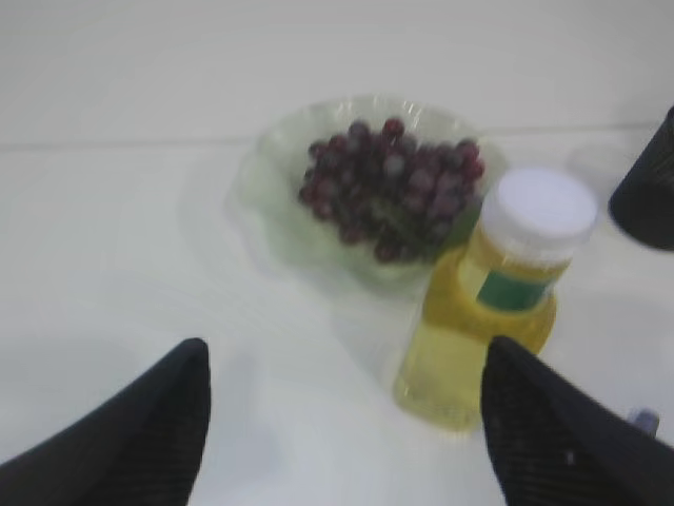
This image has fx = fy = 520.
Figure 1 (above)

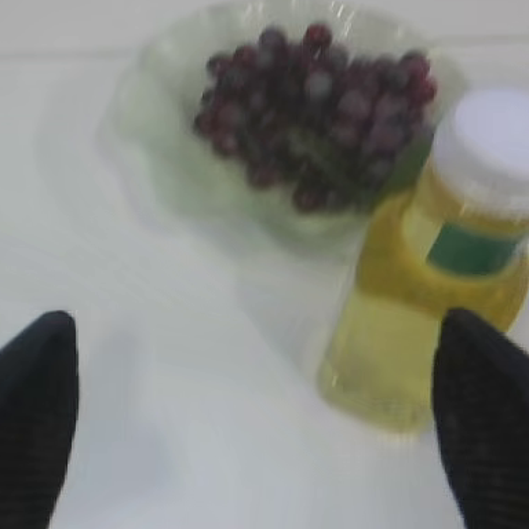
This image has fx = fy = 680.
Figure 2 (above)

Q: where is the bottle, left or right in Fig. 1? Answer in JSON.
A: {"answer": "right"}
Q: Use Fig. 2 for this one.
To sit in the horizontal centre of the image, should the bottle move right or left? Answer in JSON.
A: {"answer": "left"}
